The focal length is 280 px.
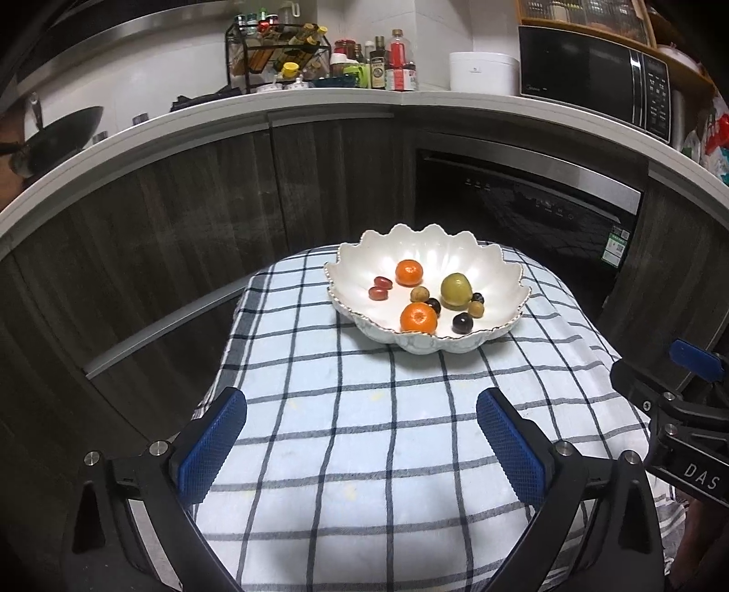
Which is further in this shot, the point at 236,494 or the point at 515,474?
the point at 236,494

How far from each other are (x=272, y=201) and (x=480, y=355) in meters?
0.50

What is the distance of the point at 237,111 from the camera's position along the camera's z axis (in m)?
0.38

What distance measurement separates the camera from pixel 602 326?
475 millimetres

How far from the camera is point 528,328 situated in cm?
35.6

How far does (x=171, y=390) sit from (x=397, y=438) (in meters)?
0.59

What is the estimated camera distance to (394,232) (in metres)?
0.48

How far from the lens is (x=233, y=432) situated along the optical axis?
9.1cm

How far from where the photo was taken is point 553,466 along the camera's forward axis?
57 millimetres

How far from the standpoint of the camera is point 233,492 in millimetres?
201

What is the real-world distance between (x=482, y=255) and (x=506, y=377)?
0.719 feet

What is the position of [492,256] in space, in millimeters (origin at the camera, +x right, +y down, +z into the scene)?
(214, -87, 415)

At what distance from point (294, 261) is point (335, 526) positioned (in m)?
0.46

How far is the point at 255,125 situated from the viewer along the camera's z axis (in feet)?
1.42

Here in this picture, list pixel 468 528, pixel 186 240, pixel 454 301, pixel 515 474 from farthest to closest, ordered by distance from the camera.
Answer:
pixel 186 240 > pixel 454 301 > pixel 468 528 > pixel 515 474

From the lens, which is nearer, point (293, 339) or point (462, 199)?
point (293, 339)

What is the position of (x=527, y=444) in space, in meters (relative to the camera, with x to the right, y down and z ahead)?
(0.052, 0.042, 0.068)
